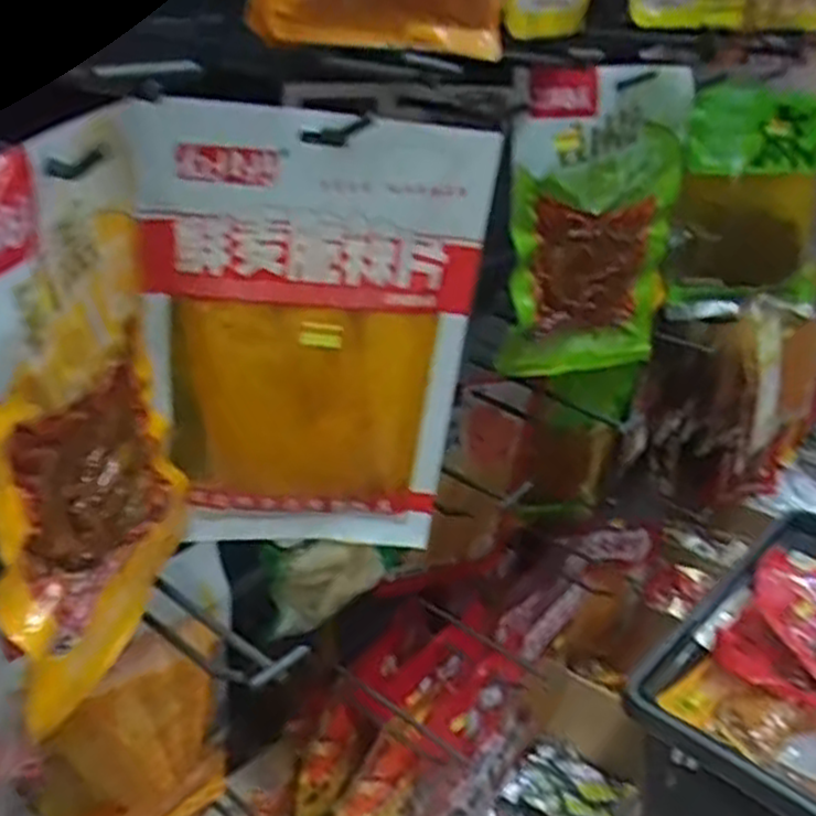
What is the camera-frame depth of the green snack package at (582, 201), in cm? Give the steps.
Edges: (609, 64), (587, 371)
Actual size across the view: about 24.7 cm
Size in pixels = sqrt((609 - 587)^2 + (371 - 64)^2) = 308 px
Focal length: about 840 px
Distance from the camera = focal length * actual size / size in pixels = 840 * 24.7 / 308 = 67.4 cm
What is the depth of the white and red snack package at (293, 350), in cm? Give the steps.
Edges: (304, 108), (304, 539)
Actual size across the view: about 23.8 cm
Size in pixels = 539 - 108 = 431 px
Distance from the camera = focal length * actual size / size in pixels = 840 * 23.8 / 431 = 46.4 cm
